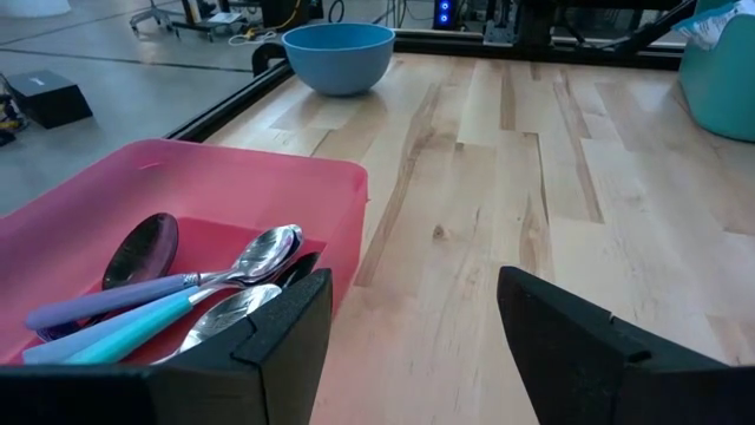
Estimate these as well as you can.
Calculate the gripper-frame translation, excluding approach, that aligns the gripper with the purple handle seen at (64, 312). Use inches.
7.6 inches left, 2.8 inches down.

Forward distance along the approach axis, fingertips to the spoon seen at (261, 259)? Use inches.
5.0 inches.

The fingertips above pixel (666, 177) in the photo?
No.

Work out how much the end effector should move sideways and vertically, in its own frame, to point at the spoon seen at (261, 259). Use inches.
3.5 inches left, 2.2 inches down.

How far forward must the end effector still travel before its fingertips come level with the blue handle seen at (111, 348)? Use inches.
2.5 inches.

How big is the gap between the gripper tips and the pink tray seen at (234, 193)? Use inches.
8.7 inches.

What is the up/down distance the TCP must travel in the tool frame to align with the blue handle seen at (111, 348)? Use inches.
3.0 inches down.

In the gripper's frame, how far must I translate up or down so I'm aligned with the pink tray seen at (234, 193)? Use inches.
1.1 inches down.

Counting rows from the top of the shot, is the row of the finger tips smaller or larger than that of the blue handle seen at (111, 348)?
Smaller.

